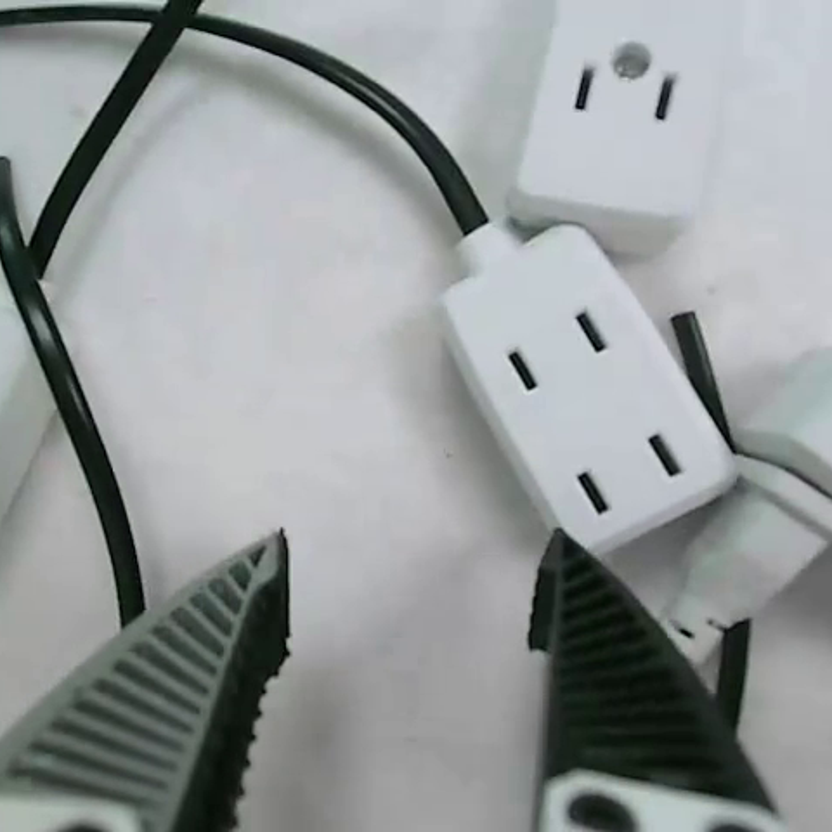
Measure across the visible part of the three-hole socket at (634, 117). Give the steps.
True span ≈ 2.9 cm
Endpoints: (535, 93), (709, 136)
Span in the image = √((709 - 535)² + (136 - 93)²) = 179 px
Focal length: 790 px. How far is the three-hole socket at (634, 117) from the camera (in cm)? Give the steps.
Distance = focal length · true span / span in the image = 790 · 2.9 / 179 = 12.8 cm
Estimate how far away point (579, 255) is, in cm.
13.5
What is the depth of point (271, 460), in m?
0.17
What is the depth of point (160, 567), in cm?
17.6
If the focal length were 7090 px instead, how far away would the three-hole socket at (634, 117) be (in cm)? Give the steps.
Distance = focal length · true span / span in the image = 7090 · 2.9 / 179 = 114.9 cm
